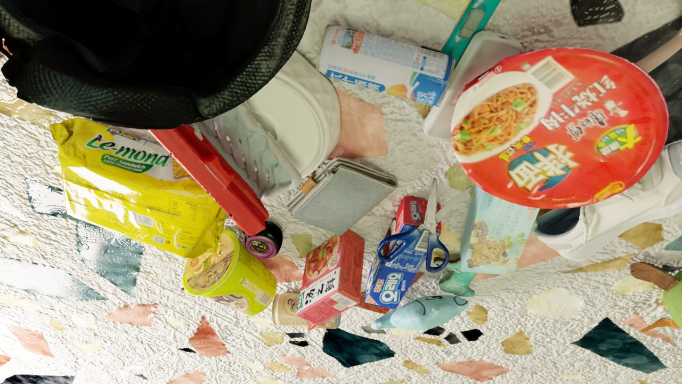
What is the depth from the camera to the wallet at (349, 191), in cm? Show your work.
Opposite edges: (288, 210), (397, 181)
Real size parallel to the image plane ≈ 15.4 cm
Apparent size = √((397 - 288)² + (210 - 181)²) = 113 px
Focal length ≈ 490 px
Depth = focal length × real size / apparent size = 490 × 15.4 / 113 = 66.8 cm
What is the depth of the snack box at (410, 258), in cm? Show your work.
Opposite edges: (421, 198), (382, 307)
Real size parallel to the image plane ≈ 17.3 cm
Apparent size = √((421 - 382)² + (307 - 198)²) = 116 px
Depth = focal length × real size / apparent size = 490 × 17.3 / 116 = 73.1 cm
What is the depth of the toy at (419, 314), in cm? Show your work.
Opposite edges: (372, 328), (468, 301)
Real size parallel to the image plane ≈ 16.2 cm
Apparent size = √((468 - 372)² + (328 - 301)²) = 100 px
Depth = focal length × real size / apparent size = 490 × 16.2 / 100 = 79.4 cm
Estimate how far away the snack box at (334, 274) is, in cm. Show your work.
Opposite edges: (334, 234), (318, 325)
Real size parallel to the image plane ≈ 14.1 cm
Apparent size = √((334 - 318)² + (325 - 234)²) = 92 px
Depth = focal length × real size / apparent size = 490 × 14.1 / 92 = 75.1 cm
